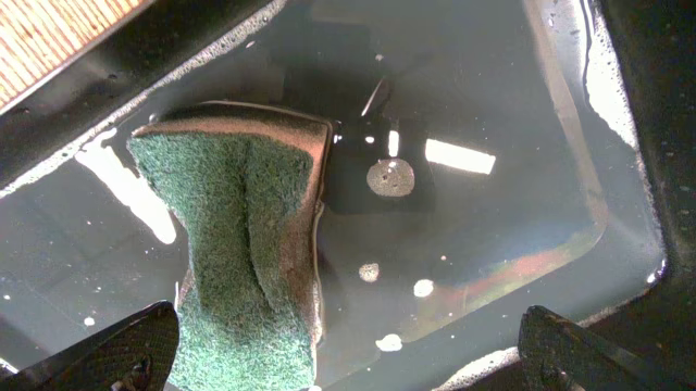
which nearer the surface at (294, 298) or the surface at (390, 322): The surface at (294, 298)
which nearer the surface at (328, 375) or the surface at (126, 223): The surface at (126, 223)
the surface at (347, 34) distance from lens: 10.7 cm
sensor-to-surface at (286, 127) distance: 10.3 cm
the surface at (248, 278) camera range: 10.6 cm
